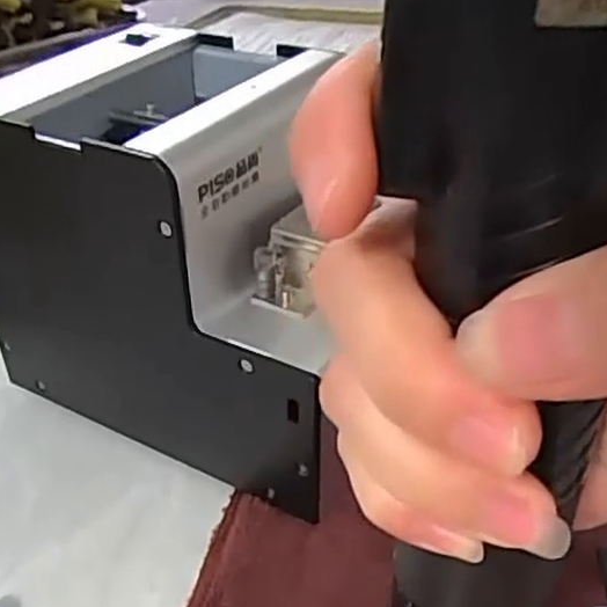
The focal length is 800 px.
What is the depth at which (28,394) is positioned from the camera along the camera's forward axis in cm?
38.7

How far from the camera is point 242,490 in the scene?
331mm

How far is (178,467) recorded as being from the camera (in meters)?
0.344

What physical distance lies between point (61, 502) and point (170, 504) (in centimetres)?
4.8

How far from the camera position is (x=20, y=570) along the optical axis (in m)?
0.305

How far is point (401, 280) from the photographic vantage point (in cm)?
13.7

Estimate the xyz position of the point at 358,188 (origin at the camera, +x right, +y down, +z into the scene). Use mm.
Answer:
(8, -16, 123)

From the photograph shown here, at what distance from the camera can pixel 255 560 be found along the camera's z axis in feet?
0.969

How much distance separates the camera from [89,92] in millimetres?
344

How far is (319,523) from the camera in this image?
314 mm

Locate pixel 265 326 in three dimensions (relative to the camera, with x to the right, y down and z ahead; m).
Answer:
(-0.015, 0.010, 0.307)

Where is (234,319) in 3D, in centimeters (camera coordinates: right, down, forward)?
(-2.7, 0.7, 30.8)

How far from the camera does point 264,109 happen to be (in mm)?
313

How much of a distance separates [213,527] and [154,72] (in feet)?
0.653
